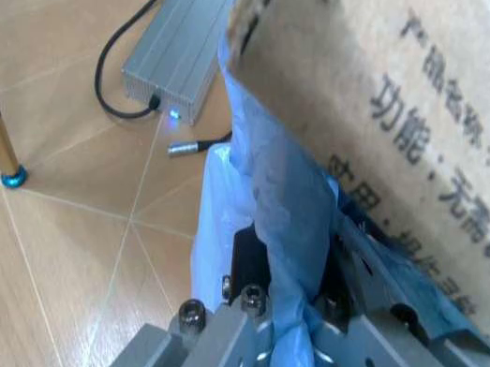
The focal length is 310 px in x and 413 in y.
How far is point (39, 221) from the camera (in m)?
0.445
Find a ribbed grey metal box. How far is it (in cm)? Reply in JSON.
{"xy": [172, 53], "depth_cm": 54.9}
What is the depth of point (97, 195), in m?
0.475
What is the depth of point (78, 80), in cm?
54.6
